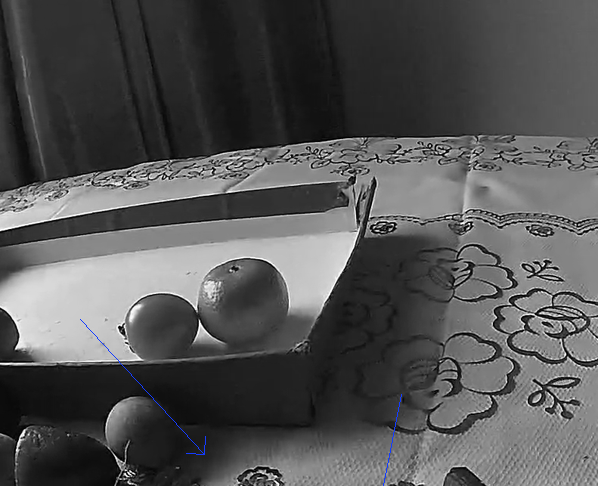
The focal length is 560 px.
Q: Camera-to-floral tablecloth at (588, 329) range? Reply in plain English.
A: From the look of it, the floral tablecloth at (588, 329) is 9.2in from the camera.
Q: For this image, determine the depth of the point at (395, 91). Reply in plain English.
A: From the look of it, the point at (395, 91) is 48.6in from the camera.
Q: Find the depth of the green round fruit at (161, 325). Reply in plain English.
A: In camera coordinates, the green round fruit at (161, 325) has a depth of 10.0in.
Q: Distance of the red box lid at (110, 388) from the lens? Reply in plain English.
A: The distance between the camera and the red box lid at (110, 388) comes out to 8.4in.
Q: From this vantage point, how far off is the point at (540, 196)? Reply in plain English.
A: In this image, the depth of the point at (540, 196) is roughly 15.4in.
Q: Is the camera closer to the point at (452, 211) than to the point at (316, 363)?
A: No.
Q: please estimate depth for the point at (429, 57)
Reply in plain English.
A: From the lens, the point at (429, 57) is about 45.1in away.
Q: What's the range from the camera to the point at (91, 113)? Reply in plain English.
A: The range from the camera to the point at (91, 113) is 35.7in.
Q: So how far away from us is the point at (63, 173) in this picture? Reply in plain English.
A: In this image, the depth of the point at (63, 173) is roughly 34.0in.
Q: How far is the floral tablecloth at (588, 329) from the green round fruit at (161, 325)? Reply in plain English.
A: Between the floral tablecloth at (588, 329) and the green round fruit at (161, 325), the distance is 7.7in.
